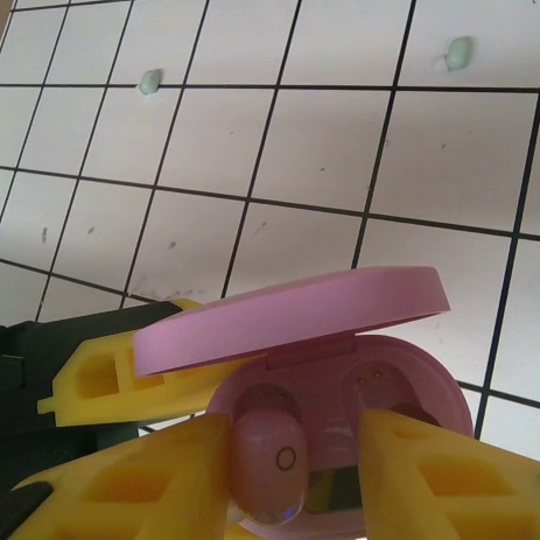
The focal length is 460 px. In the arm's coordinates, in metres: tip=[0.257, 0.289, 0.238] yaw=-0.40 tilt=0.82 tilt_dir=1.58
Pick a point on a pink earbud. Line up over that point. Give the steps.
Pink earbud: at (275, 458)
Spot straight below the gripper: (294, 435)
Gap right in the image ~ 0.000 m
Gap up in the image ~ -0.003 m
Image right, in the arm's axes = (cos(yaw), sin(yaw)) = (cos(-0.40), sin(-0.40)) = (0.921, -0.389)
Image up, in the arm's axes = (-sin(yaw), cos(yaw)) = (0.389, 0.921)
Move = gap right * image right + gap up * image up = 0.000 * (0.921, -0.389) + (-0.003) * (0.389, 0.921) = (-0.001, -0.003) m
Goal = tip + move = (0.257, 0.289) + (-0.001, -0.003) = (0.256, 0.286) m
Length of the move = sqrt((-0.001)**2 + (-0.003)**2) = 0.003 m
Lined up before moving (within 0.02 m)? 0.003 < 0.02, so yes
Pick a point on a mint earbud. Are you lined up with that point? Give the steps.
Mint earbud: at (151, 82)
Spot straight below the gripper: (294, 435)
Gap right in the image ~ -0.227 m
Gap up in the image ~ 0.295 m
Image right, in the arm's axes = (cos(yaw), sin(yaw)) = (cos(-0.40), sin(-0.40)) = (0.921, -0.389)
Image up, in the arm's axes = (-sin(yaw), cos(yaw)) = (0.389, 0.921)
Move = gap right * image right + gap up * image up = -0.227 * (0.921, -0.389) + 0.295 * (0.389, 0.921) = (-0.094, 0.360) m
Goal = tip + move = (0.257, 0.289) + (-0.094, 0.360) = (0.163, 0.649) m
Length of the move = sqrt((-0.094)**2 + 0.360**2) = 0.372 m
Lined up (within 0.02 m)? 0.372 >= 0.02, so no
